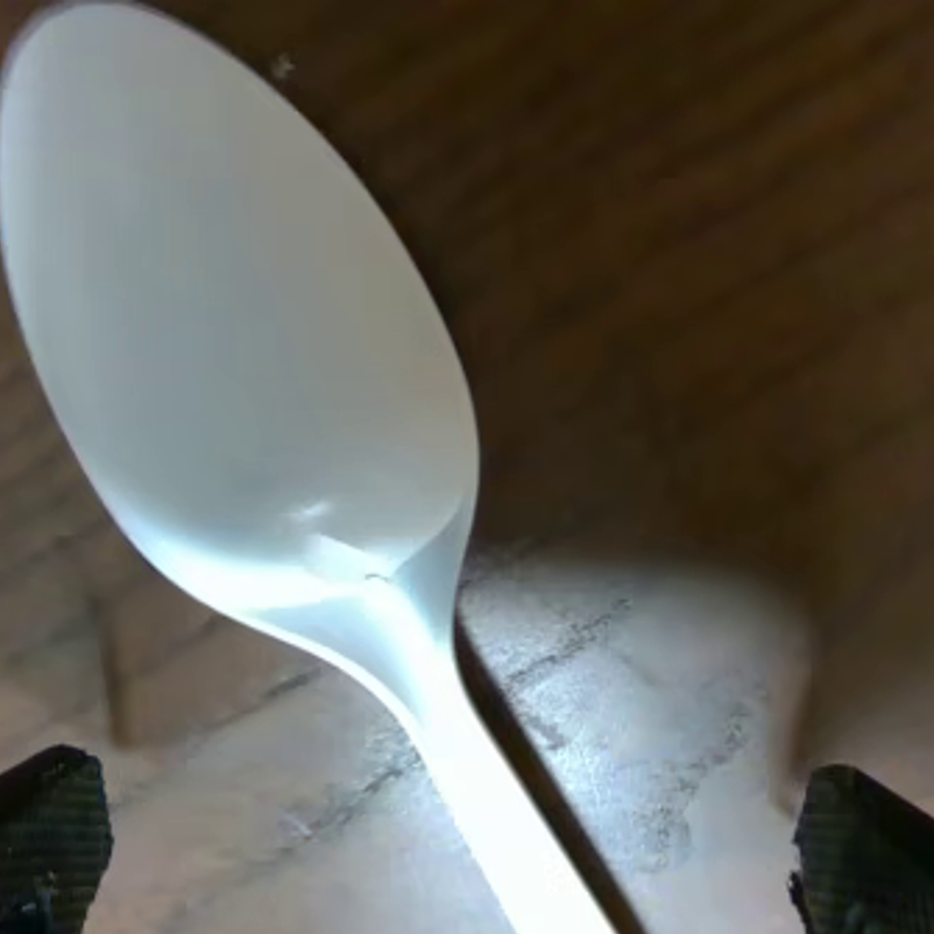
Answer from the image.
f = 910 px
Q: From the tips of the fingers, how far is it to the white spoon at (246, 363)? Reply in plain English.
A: Distance from the claw tips to the white spoon is estimated at 5.2 centimetres.
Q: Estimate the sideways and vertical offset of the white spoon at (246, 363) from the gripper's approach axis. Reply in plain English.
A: The alignment correction needed for the white spoon at (246, 363) in the tool frame is 1.9 centimetres left and 4.7 centimetres up.
